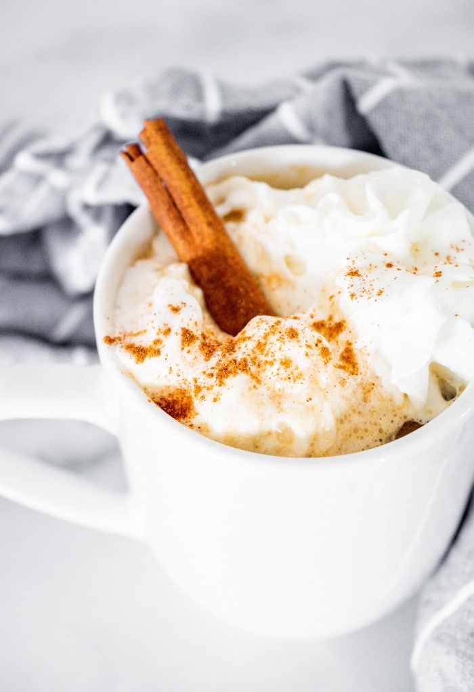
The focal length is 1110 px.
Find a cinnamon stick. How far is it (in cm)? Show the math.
Position in the image: (194, 228)
Endpoints: (143, 131), (246, 321)
Apparent size = √((246 − 143)² + (321 − 131)²) = 216 px
Real size ≈ 4.6 cm
Distance = focal length × real size ÷ apparent size = 1110 × 4.6 ÷ 216 = 23.6 cm
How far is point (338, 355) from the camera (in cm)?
21.2
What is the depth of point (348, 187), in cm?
24.0
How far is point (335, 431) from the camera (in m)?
0.203
